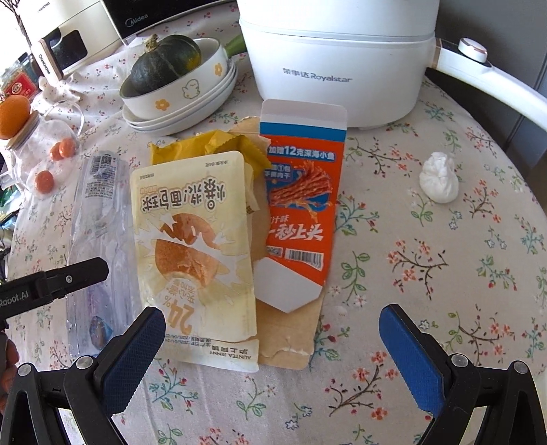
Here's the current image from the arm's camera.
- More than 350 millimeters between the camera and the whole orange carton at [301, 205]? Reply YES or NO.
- NO
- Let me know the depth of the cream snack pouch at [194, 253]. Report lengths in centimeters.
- Around 14.5 centimeters.
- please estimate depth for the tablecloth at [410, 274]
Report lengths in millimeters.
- Estimated at 166 millimeters.
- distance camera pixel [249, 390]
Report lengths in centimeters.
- Roughly 14.6 centimeters.
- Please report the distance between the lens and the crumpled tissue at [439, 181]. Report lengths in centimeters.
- 17.0 centimeters from the camera.
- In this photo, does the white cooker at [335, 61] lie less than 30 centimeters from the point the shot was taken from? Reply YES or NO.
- YES
